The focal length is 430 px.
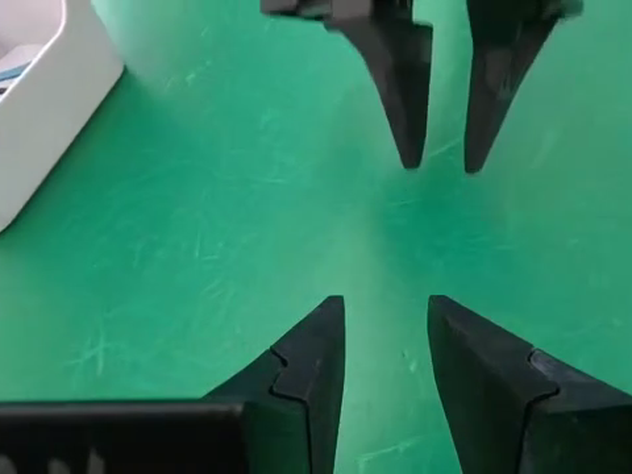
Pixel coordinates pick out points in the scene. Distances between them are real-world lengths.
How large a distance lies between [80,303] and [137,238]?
0.05m

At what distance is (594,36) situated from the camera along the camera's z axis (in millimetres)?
278

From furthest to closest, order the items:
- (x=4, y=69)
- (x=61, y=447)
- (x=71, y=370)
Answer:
(x=4, y=69) → (x=71, y=370) → (x=61, y=447)

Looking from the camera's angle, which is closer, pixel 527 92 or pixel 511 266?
pixel 511 266

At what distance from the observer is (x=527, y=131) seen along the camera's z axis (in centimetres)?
25.2

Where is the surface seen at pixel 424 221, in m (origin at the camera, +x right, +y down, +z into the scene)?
(0.061, -0.008, 0.236)

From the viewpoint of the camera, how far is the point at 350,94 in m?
0.29

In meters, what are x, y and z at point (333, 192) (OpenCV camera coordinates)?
(0.011, -0.026, 0.258)

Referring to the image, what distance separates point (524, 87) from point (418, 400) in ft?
0.69

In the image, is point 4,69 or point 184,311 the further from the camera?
point 4,69

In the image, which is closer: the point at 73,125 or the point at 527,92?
the point at 527,92

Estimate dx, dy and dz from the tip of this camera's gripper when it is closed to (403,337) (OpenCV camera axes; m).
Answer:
(0.025, 0.030, 0.100)

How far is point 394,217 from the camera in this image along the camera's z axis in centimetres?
24.1

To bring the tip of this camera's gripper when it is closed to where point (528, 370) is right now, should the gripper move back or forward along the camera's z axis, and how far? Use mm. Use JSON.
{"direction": "back", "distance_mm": 44}

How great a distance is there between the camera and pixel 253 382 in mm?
64

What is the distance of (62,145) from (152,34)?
0.420 ft

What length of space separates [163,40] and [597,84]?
1.081 ft

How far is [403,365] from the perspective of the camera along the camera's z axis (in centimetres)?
20.2

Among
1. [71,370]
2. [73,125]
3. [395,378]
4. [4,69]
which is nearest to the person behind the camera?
[395,378]

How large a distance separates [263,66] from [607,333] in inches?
11.09

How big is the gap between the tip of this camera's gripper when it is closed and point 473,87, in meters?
0.11

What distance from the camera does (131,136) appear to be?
31.6 centimetres

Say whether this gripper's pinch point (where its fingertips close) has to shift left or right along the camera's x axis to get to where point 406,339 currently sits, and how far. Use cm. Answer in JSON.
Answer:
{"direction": "right", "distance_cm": 2.6}

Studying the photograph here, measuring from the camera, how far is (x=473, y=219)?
0.23 metres

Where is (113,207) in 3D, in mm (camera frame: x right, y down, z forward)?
(-130, -19, 286)

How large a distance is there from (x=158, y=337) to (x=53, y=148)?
16.6 cm

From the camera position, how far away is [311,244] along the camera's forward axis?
0.24m
